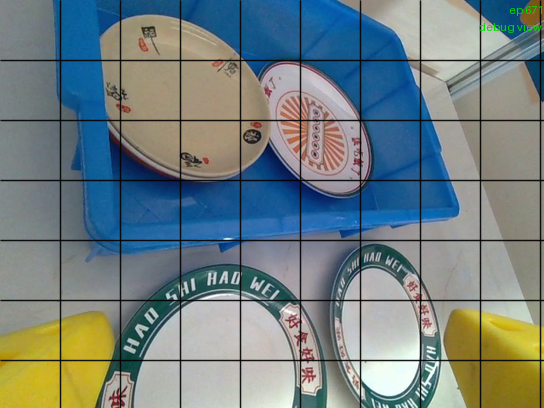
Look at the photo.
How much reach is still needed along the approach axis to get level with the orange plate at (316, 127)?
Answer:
33.0 cm
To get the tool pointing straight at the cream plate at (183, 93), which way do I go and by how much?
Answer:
8.1 cm left, then 3.2 cm up
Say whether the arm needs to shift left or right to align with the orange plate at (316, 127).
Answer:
right
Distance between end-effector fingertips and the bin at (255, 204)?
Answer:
23.0 cm
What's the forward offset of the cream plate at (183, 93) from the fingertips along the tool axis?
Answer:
23.1 cm
